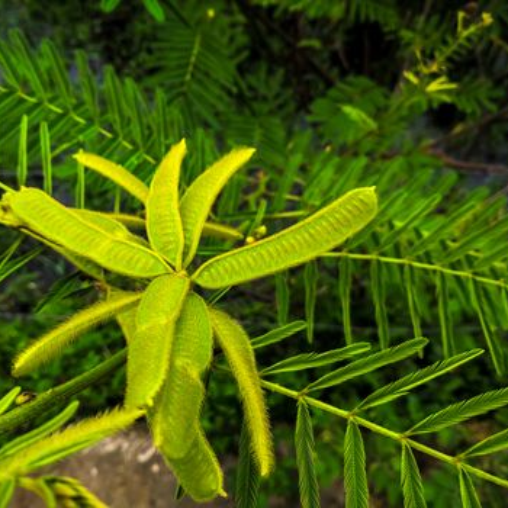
Measured from the camera, the fern-like leaf near (476,407) is 28.1 cm away.
Width-wise, the flat green pod near (292,243) comes in at 1.1 cm.
The maximum extent of the dark green leaf near (415,379) is roughly 4.6 cm.
Lengthwise, the flat green pod near (292,243) comes in at around 5.8 cm.
The image puts the flat green pod near (292,243) at a depth of 25.4 cm.
